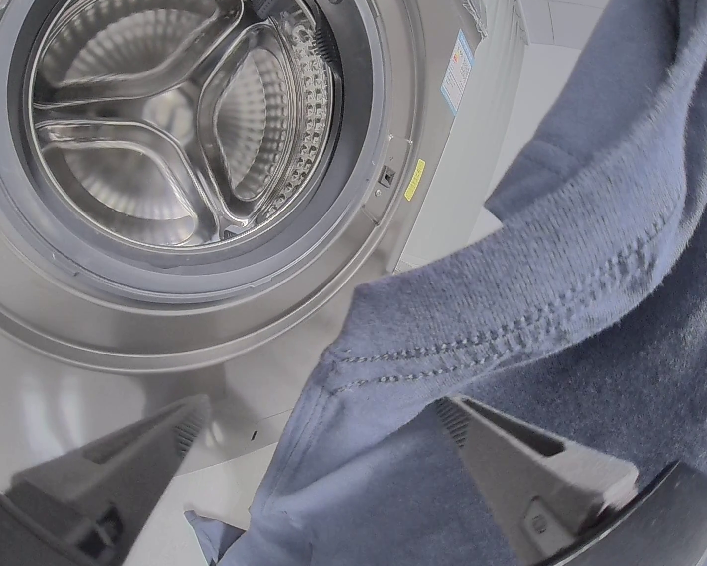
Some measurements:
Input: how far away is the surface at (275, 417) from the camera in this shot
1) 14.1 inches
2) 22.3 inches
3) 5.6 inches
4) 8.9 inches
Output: 1)
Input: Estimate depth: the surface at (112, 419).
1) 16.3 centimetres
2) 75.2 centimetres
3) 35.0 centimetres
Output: 1)
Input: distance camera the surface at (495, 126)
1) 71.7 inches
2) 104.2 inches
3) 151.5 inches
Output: 1)
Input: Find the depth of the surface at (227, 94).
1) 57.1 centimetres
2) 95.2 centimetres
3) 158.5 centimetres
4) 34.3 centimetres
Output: 4)
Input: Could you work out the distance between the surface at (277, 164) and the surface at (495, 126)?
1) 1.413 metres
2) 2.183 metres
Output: 2)
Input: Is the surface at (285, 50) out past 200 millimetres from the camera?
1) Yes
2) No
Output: 1)
